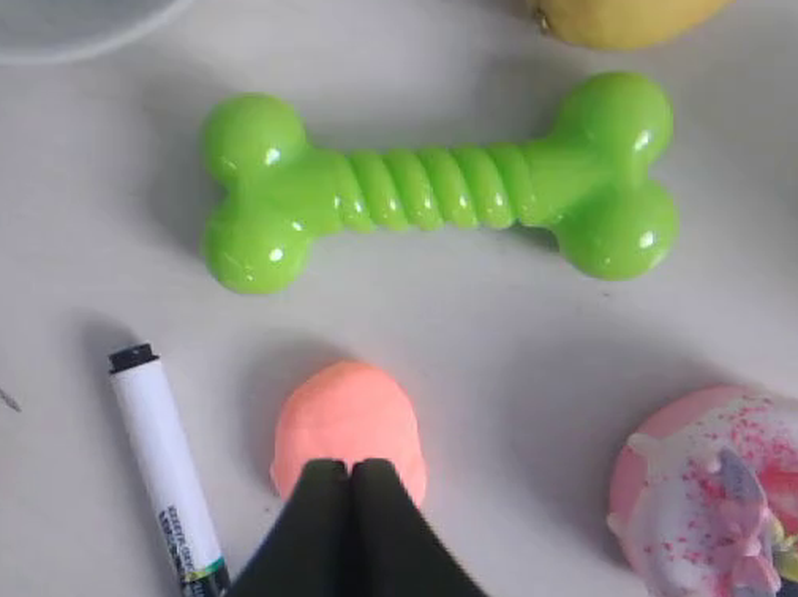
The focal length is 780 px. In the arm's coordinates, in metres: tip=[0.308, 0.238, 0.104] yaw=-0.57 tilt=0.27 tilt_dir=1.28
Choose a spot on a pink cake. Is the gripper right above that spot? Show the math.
Pink cake: at (729, 517)
Where the gripper would land: (368, 380)
Error right in the picture ≈ 0.089 m
Error up in the picture ≈ -0.024 m
Picture right, in the arm's axes = (cos(yaw), sin(yaw)) = (cos(-0.57), sin(-0.57)) = (0.842, -0.540)
Picture up, in the arm's axes = (-sin(yaw), cos(yaw)) = (0.540, 0.842)
Move = error right × picture right + error up × picture up = 0.089 × (0.842, -0.540) + (-0.024) × (0.540, 0.842) = (0.062, -0.068) m
New position = tip + move = (0.308, 0.238) + (0.062, -0.068) = (0.370, 0.170) m
Length of the move = √(0.062² + (-0.068)²) = 0.092 m
Lined up (within 0.02 m)? 0.092 ≥ 0.02, so no
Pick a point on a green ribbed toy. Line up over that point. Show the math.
Green ribbed toy: at (574, 182)
Where the gripper would land: (368, 380)
Error right in the picture ≈ 0.055 m
Error up in the picture ≈ 0.058 m
Picture right, in the arm's axes = (cos(yaw), sin(yaw)) = (cos(-0.57), sin(-0.57)) = (0.842, -0.540)
Picture up, in the arm's axes = (-sin(yaw), cos(yaw)) = (0.540, 0.842)
Move = error right × picture right + error up × picture up = 0.055 × (0.842, -0.540) + 0.058 × (0.540, 0.842) = (0.078, 0.019) m
New position = tip + move = (0.308, 0.238) + (0.078, 0.019) = (0.386, 0.257) m
Length of the move = √(0.078² + 0.019²) = 0.080 m
Lined up before moving (within 0.02 m)? 0.080 ≥ 0.02, so no
